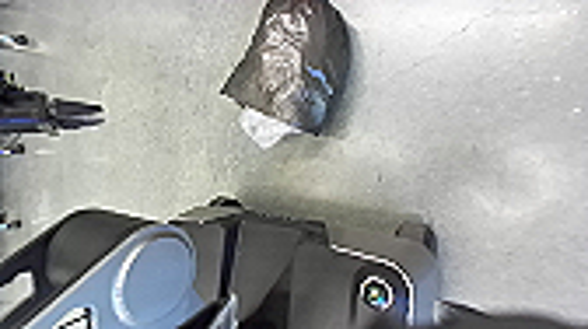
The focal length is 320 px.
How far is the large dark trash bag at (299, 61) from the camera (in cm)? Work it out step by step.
True size ≈ 23.6 cm
Edge pixels: (254, 38), (341, 83)
Size in the image = √((341 - 254)² + (83 - 38)²) = 98 px
Distance = focal length · true size / size in the image = 320 · 23.6 / 98 = 77.1 cm
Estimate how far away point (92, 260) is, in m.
0.30
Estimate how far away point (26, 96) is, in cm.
51.1
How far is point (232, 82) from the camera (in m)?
0.85
